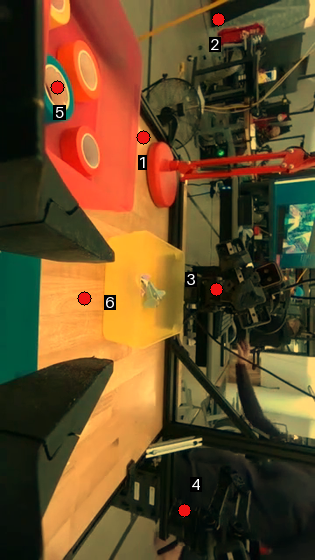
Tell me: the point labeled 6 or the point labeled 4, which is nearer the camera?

point labeled 6

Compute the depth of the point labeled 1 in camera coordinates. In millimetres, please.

606

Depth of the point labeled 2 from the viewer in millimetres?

4338

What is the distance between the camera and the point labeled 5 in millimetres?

315

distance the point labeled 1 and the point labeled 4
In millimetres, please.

940

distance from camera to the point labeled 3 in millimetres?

687

